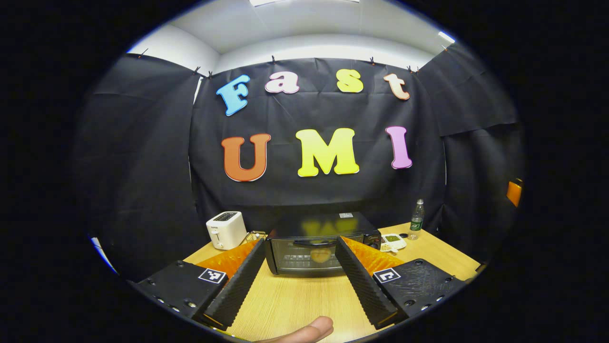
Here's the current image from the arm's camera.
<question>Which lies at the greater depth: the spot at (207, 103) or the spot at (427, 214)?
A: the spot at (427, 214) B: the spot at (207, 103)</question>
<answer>B</answer>
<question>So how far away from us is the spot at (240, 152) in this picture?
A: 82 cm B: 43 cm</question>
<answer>A</answer>
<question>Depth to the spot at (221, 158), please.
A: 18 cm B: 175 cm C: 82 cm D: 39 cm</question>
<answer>C</answer>
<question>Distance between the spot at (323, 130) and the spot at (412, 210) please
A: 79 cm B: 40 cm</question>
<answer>A</answer>
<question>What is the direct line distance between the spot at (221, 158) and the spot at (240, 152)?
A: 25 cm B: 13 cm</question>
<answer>B</answer>
